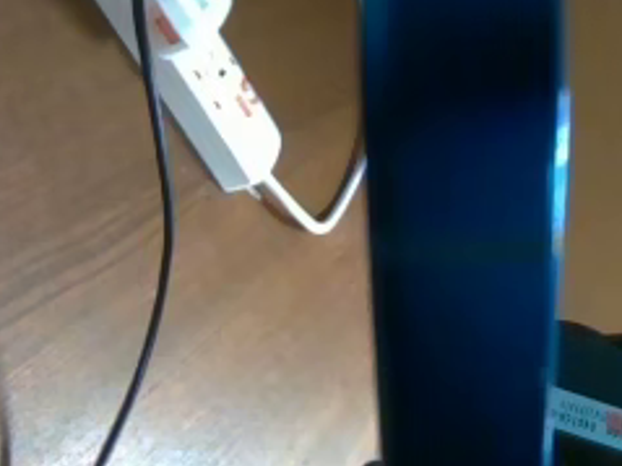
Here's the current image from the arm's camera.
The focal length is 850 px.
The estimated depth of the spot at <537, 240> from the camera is 53 mm.
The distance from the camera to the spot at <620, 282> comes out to 916 mm.
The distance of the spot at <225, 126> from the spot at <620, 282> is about 551 mm.
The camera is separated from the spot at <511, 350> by 56 mm.
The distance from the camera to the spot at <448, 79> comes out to 51 mm.
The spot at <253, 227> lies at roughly 606 mm from the camera.
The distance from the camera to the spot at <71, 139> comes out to 491 mm.
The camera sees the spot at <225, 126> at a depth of 561 mm.
